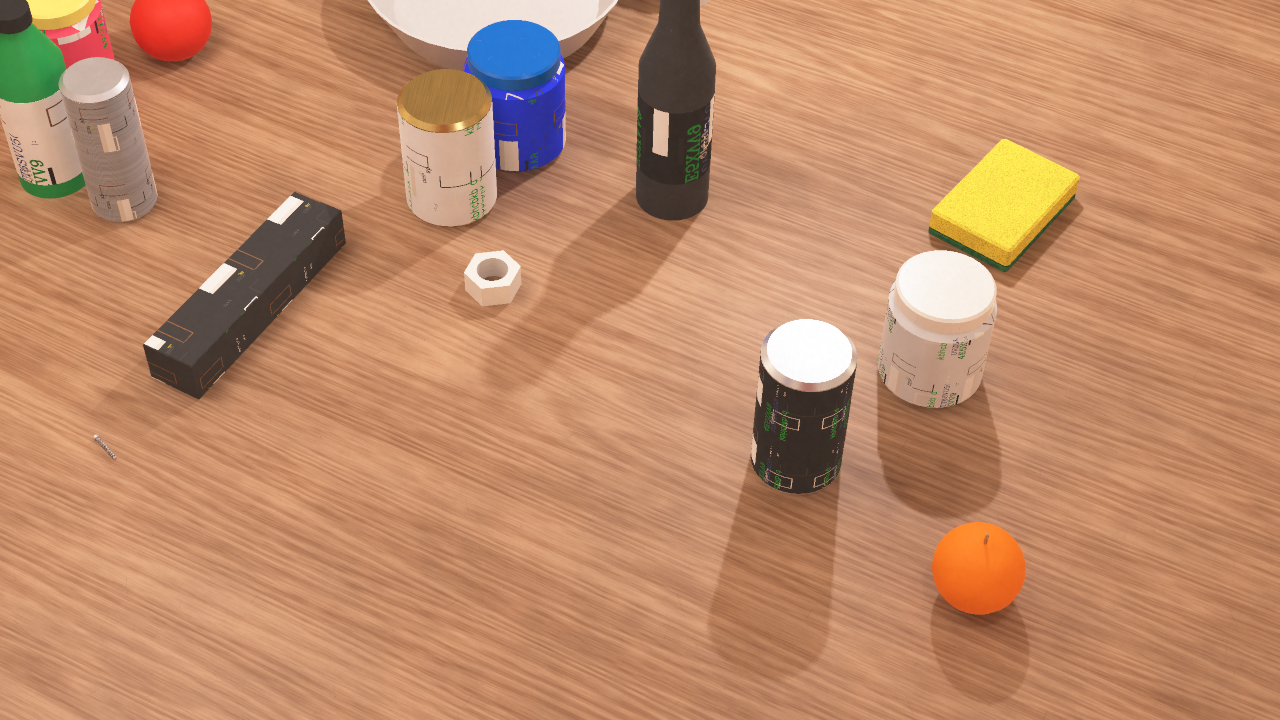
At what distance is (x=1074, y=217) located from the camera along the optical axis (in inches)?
61.73

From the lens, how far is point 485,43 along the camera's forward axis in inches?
60.68

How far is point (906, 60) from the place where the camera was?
1696mm

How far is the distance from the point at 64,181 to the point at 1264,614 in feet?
3.22

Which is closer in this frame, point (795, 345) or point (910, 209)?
point (795, 345)

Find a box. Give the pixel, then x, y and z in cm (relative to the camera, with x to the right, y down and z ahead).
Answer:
(245, 295), at (-29.8, -4.9, 144.2)

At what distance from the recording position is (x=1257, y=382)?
1.45 meters

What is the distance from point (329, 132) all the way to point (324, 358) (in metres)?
0.26

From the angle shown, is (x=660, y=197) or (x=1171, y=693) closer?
(x=1171, y=693)

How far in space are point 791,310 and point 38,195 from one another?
621 mm

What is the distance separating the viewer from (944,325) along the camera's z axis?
4.459 ft

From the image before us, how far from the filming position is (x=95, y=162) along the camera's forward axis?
1491 millimetres

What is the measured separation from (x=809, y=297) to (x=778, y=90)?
0.25 metres

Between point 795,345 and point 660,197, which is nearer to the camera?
point 795,345

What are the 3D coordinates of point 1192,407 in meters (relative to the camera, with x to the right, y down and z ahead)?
(0.415, 0.036, 1.435)

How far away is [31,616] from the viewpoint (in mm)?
1294

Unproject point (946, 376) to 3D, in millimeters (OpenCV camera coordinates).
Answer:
(224, 12, 1396)

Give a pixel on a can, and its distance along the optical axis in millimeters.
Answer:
(447, 147), 1478 millimeters

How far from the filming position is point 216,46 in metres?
1.69
